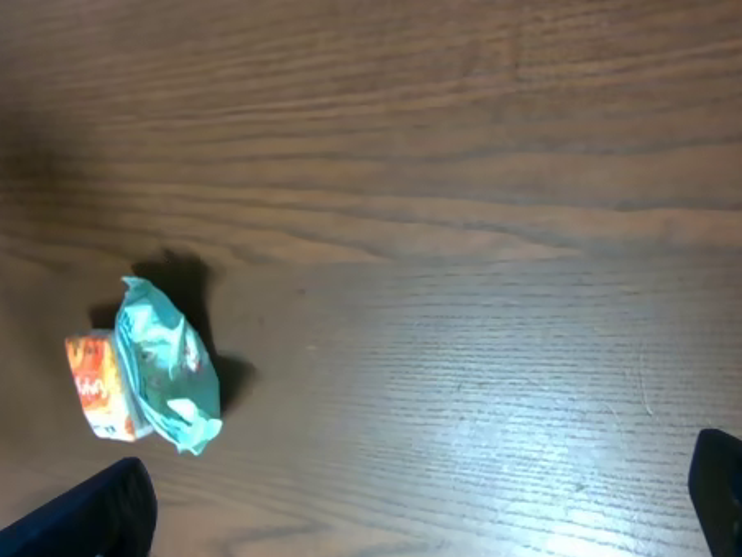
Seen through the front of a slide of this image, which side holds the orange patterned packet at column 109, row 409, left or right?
Left
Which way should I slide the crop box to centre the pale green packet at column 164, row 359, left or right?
Left
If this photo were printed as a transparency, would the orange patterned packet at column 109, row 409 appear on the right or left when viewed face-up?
Left
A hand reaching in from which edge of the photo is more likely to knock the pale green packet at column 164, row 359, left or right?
Left
